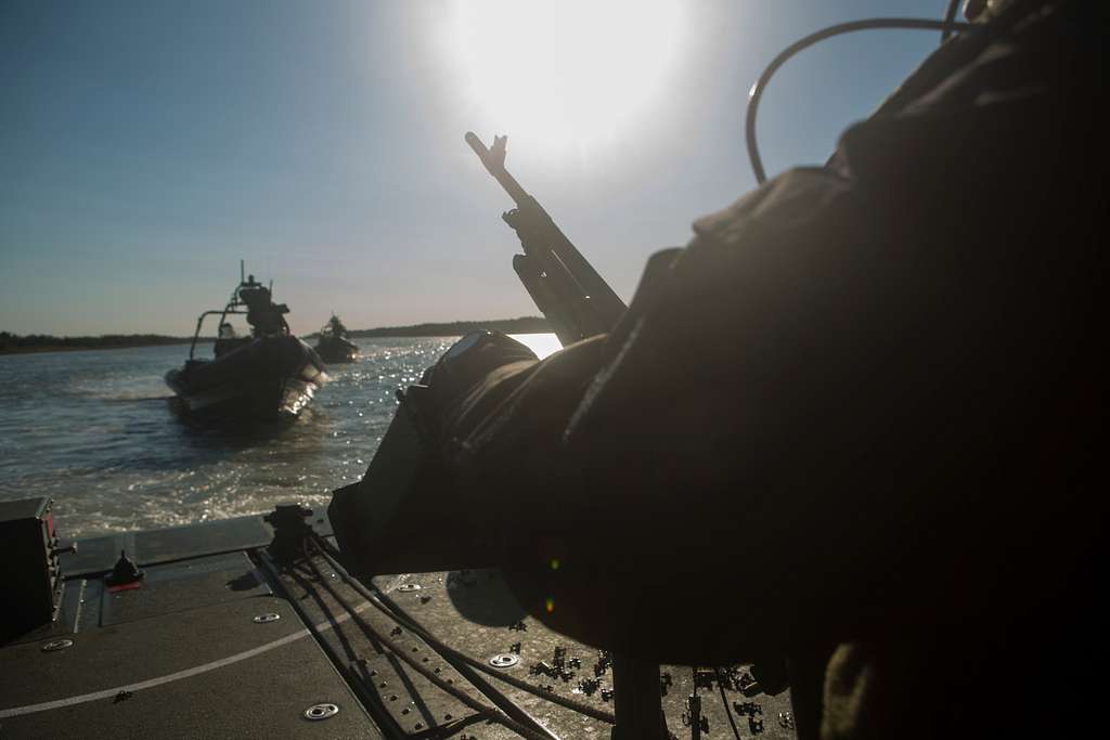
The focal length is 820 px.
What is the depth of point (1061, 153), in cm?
70.2
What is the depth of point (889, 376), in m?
0.736
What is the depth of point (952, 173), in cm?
71.9
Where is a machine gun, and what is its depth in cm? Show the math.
Position in the image: (551, 260)
Opposite edges: (470, 131), (595, 333)
Apparent span = sqrt((595 - 470)**2 + (333 - 131)**2) = 238 px
Real span ~ 53.7 cm
Distance from the camera = focal length * real span / apparent span = 820 * 53.7 / 238 = 185.0 cm
